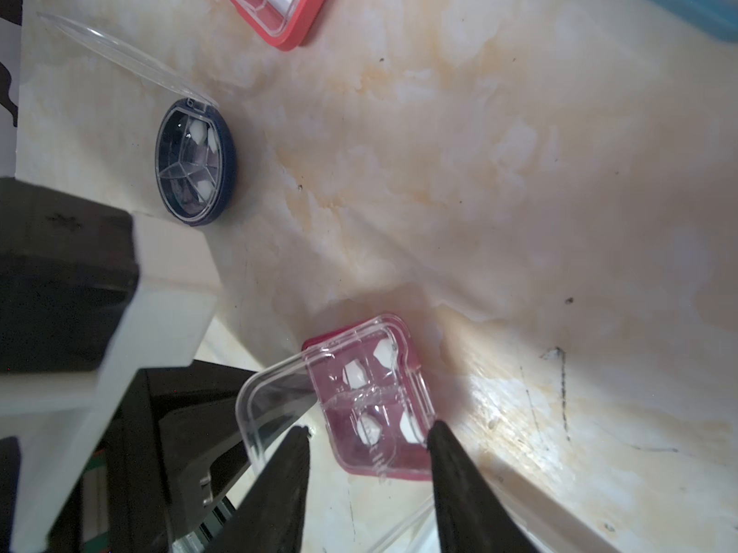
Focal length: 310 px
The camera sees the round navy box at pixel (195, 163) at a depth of 0.20 m.
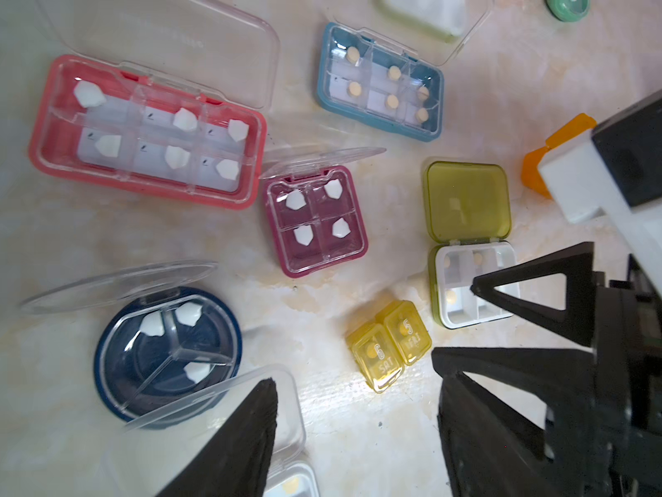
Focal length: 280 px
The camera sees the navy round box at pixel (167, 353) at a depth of 0.17 m.
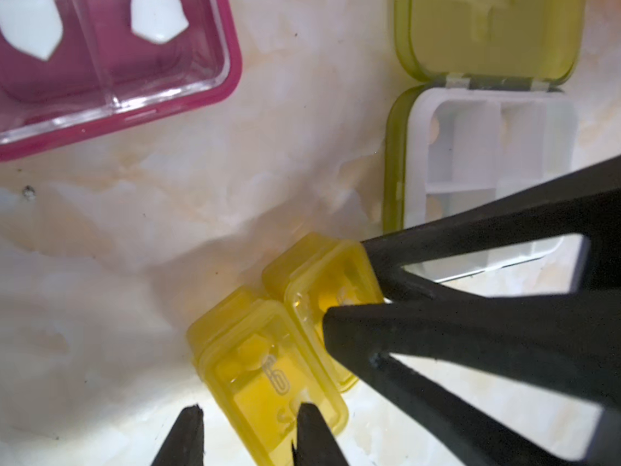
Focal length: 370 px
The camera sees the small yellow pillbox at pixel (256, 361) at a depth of 0.10 m.
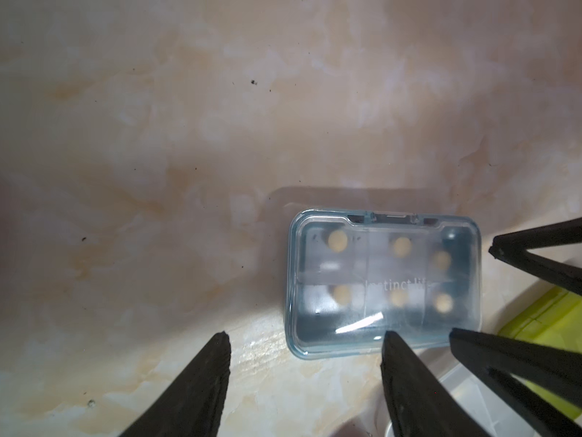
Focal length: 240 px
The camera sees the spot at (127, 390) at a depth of 0.12 m.
